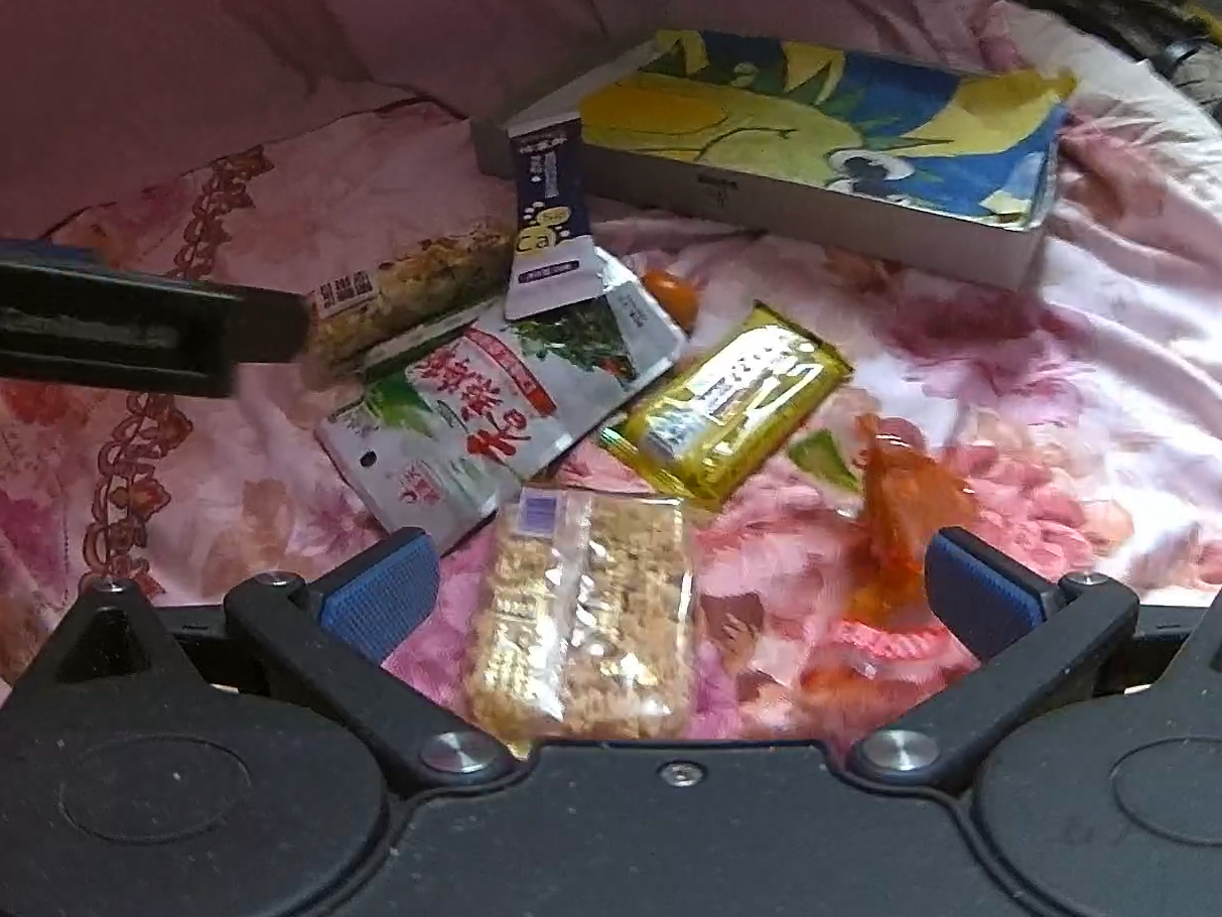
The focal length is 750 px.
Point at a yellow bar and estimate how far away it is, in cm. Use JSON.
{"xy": [734, 400], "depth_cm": 33.0}
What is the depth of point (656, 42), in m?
0.634
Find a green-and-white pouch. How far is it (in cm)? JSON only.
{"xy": [493, 410], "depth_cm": 30.3}
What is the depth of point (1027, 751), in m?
0.053
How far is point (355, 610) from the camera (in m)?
0.096
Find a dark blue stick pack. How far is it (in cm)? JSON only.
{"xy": [550, 209], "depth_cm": 37.1}
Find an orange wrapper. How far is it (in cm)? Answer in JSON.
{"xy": [901, 526], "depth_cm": 24.2}
